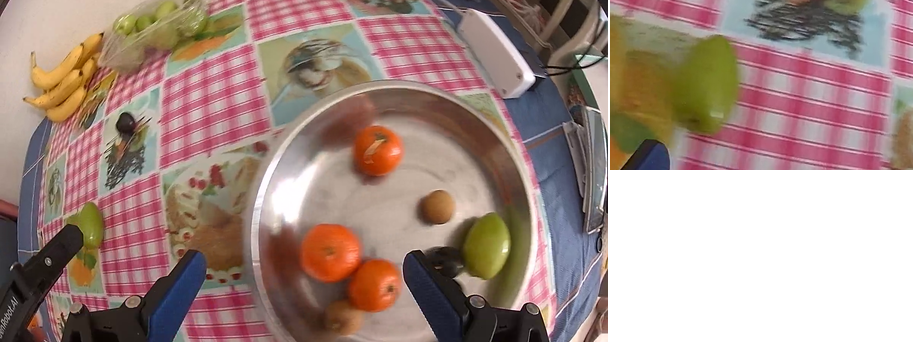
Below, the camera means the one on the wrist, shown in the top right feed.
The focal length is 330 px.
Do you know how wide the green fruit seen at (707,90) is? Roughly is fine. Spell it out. Thirty-five millimetres
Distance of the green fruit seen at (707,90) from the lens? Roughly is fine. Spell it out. One hundred sixty-three millimetres
